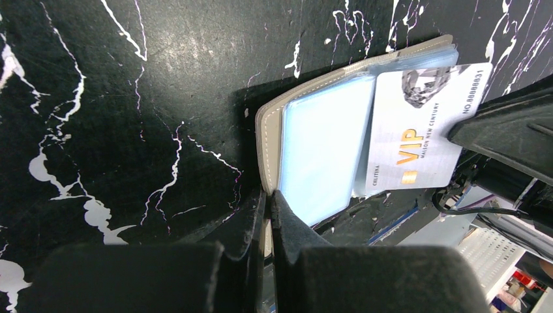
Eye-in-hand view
Q1. Locate a pale grey credit card with one point.
A1. column 417, row 130

